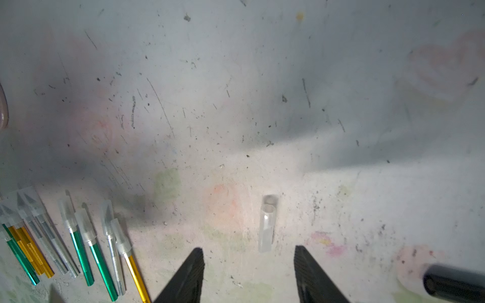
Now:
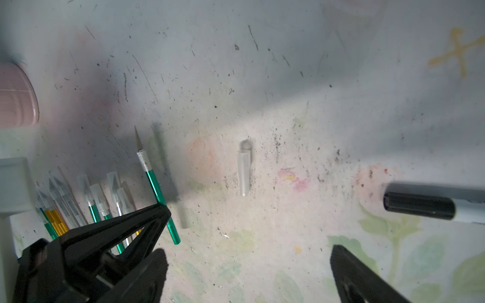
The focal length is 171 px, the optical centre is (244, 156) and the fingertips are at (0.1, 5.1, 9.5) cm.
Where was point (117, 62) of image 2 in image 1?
[125, 82]
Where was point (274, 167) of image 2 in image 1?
[308, 228]
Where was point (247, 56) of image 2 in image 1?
[295, 111]
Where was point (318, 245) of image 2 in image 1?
out of view
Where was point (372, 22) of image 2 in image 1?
[449, 108]
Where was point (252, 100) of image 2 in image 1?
[293, 158]
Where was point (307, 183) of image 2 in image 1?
[342, 250]
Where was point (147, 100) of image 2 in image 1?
[161, 132]
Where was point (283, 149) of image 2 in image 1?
[321, 213]
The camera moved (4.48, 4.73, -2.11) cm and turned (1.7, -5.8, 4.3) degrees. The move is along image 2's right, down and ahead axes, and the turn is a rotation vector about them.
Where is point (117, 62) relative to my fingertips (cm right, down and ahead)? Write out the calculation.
Match in image 1: (125, 82)
Lens distortion: small
With the camera's turn undone = (125, 82) rotated by (-1.7, 5.8, -4.3) degrees = (146, 100)
Parallax in y = 100 − 62 = 38 px
Pixels from centre = 100 − 156 = -56 px
Depth = (focal length × move down − pixels from centre × move ahead) / parallax = (171 × 4.73 − (-56) × (-2.11)) / 38 = (808.83 − 118.16) / 38 = 690.67 / 38 = 18.2 cm
Right of the camera ≈ -13.6 cm
Down from the camera ≈ -9.5 cm
From the fingertips = (right, down, depth) − fingertips = (-13.6, -9.5, 18.2) − (0.1, 5.1, 9.5) = (-13.7, -14.6, 8.7) cm
Between the fingers? no
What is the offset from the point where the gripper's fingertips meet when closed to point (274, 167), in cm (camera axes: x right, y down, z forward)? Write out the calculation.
Match in image 1: (308, 228)
Lens distortion: small
With the camera's turn undone = (308, 228) rotated by (-1.7, 5.8, -4.3) degrees = (335, 232)
Parallax in y = 232 − 167 = 65 px
Pixels from centre = 232 − 156 = 76 px
Depth = (focal length × move down − pixels from centre × move ahead) / parallax = (171 × 4.73 − 76 × (-2.11)) / 65 = (808.83 − (-160.36)) / 65 = 969.19 / 65 = 14.9 cm
Right of the camera ≈ 2.6 cm
Down from the camera ≈ 0.8 cm
From the fingertips = (right, down, depth) − fingertips = (2.6, 0.8, 14.9) − (0.1, 5.1, 9.5) = (2.5, -4.3, 5.4) cm
Between the fingers? no
